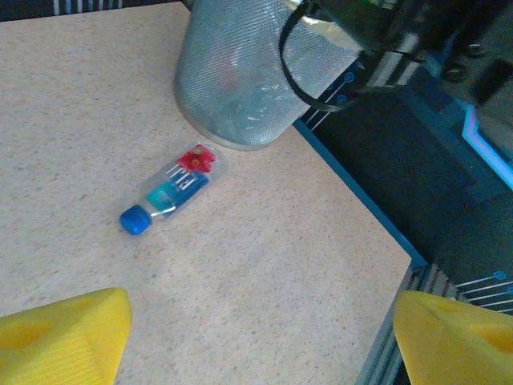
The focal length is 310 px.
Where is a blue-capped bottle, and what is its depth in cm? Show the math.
Position in the image: (177, 184)
Opposite edges: (124, 228), (218, 150)
Size in pixels = sqrt((218 - 124)**2 + (228 - 150)**2) = 122 px
Real size ~ 16.0 cm
Depth = focal length * real size / size in pixels = 310 * 16.0 / 122 = 40.7 cm
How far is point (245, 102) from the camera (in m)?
0.432
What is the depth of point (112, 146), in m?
0.424
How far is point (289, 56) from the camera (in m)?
0.357
